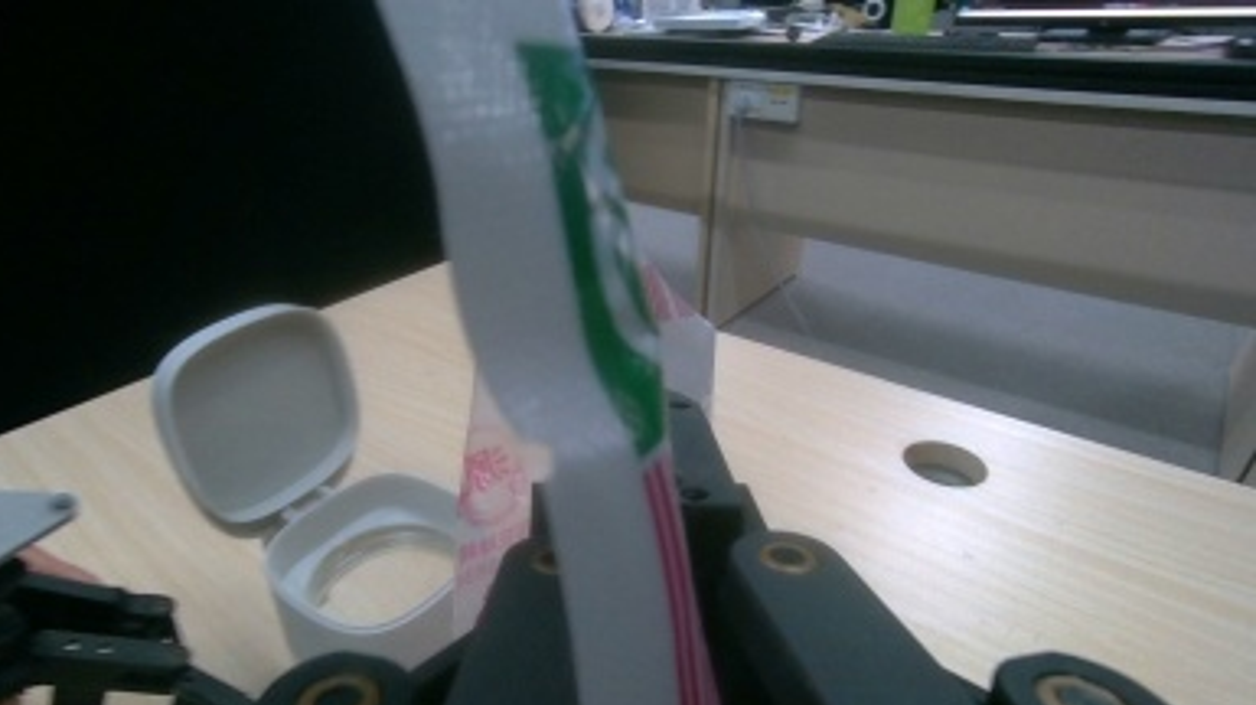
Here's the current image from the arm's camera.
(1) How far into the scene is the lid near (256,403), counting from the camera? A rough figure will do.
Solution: That's 0.26 meters.
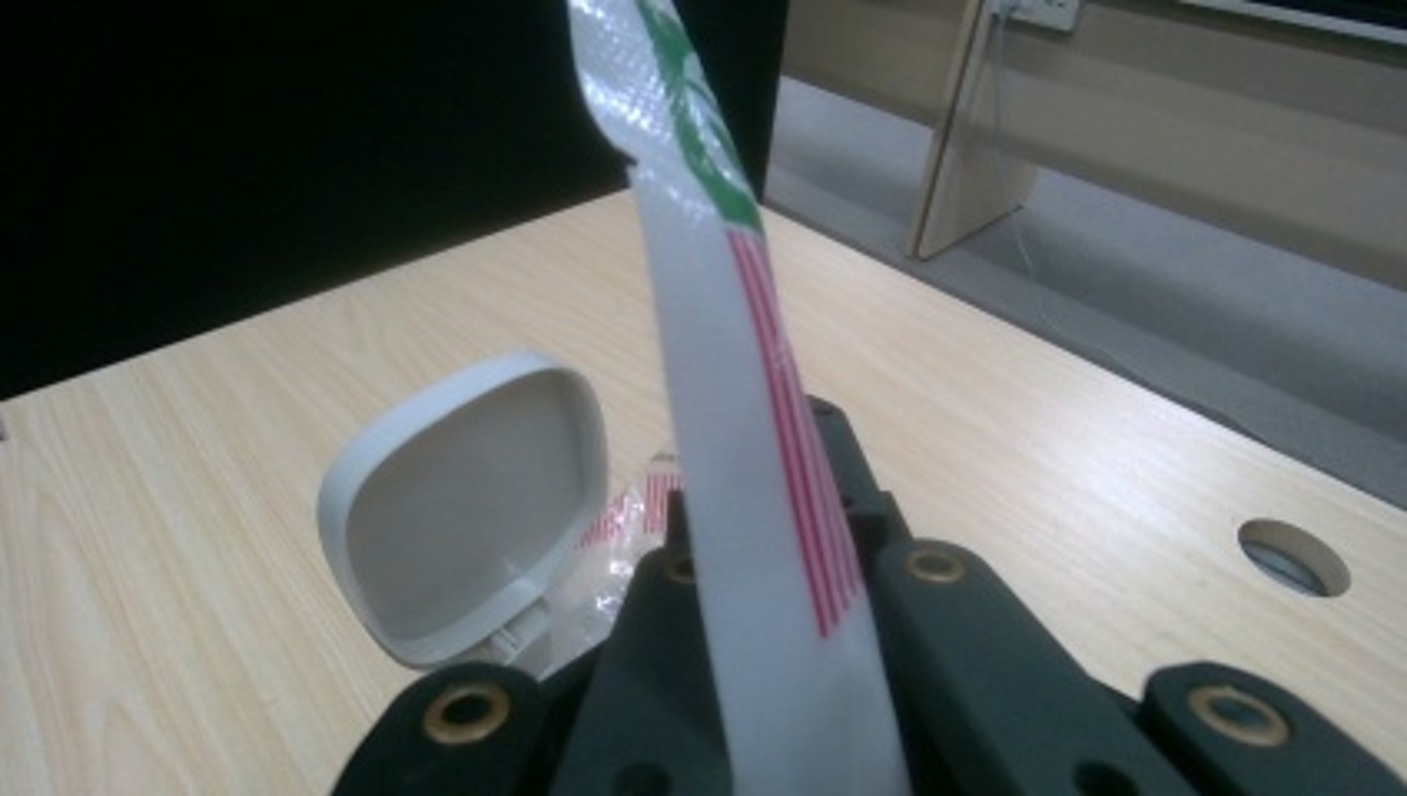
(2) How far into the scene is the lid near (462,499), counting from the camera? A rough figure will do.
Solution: That's 0.17 meters.
